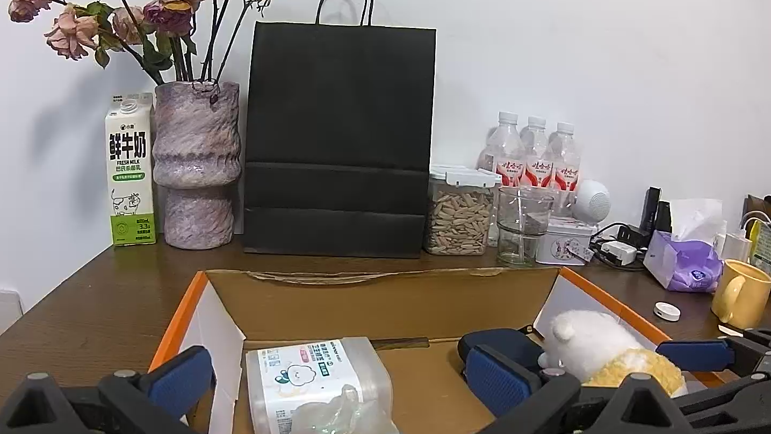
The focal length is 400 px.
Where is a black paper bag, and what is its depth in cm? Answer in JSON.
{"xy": [339, 142], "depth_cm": 52.6}
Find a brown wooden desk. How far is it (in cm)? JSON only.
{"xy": [89, 298], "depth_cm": 39.1}
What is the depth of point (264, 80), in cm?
49.8
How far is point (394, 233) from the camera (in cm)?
55.9
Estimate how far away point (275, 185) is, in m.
0.538
